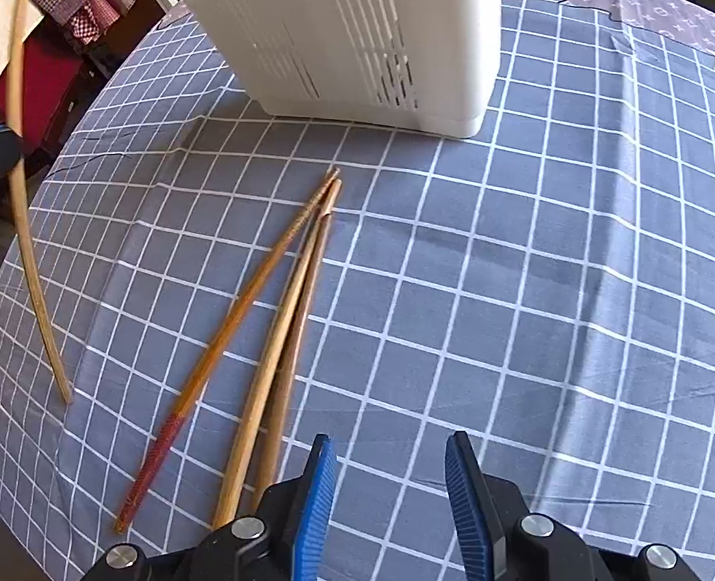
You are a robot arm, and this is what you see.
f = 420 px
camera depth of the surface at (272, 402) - 7.1 inches
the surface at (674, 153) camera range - 6.8 inches
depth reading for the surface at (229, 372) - 7.6 inches
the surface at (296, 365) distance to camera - 7.2 inches
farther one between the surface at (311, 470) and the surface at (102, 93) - the surface at (102, 93)
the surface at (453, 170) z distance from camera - 7.8 inches
